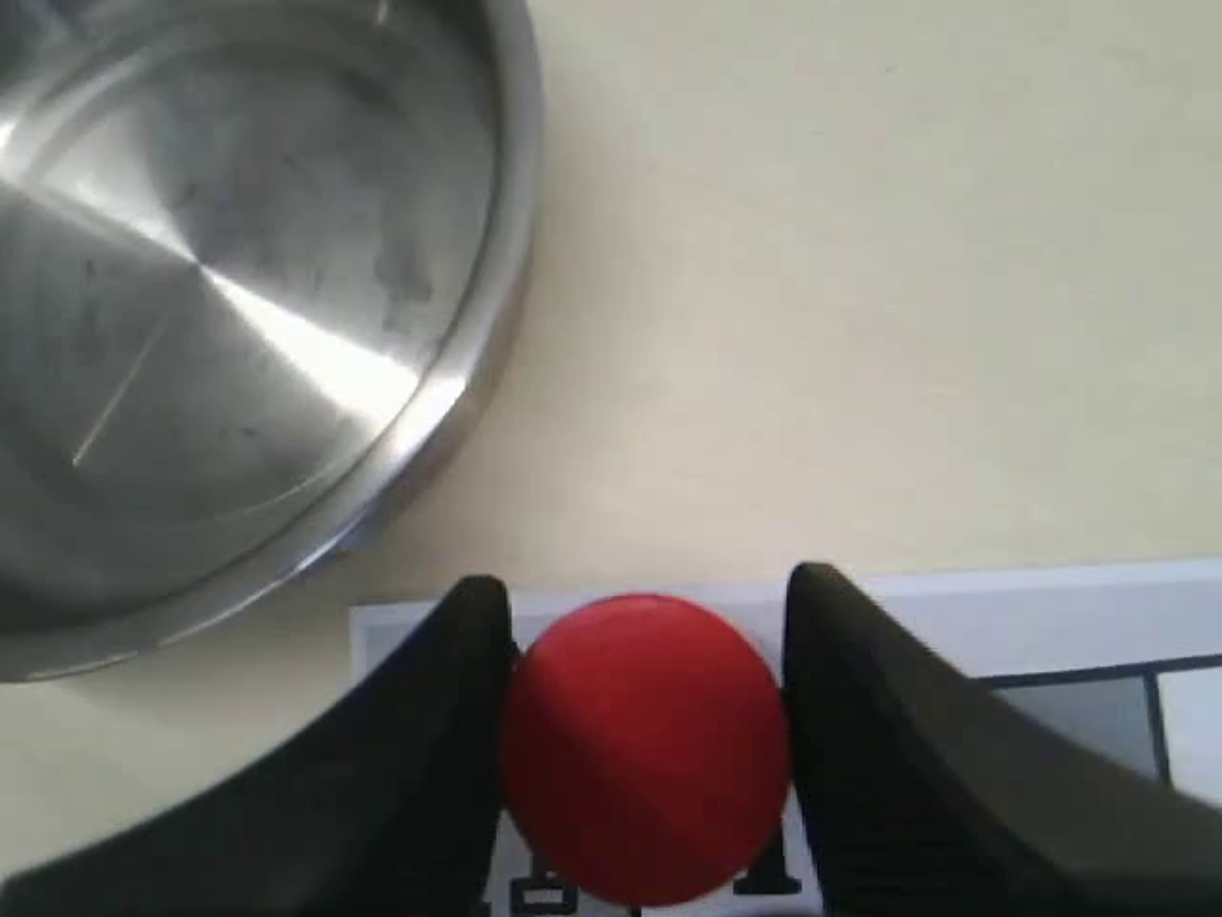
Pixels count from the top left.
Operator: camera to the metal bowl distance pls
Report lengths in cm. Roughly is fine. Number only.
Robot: 22
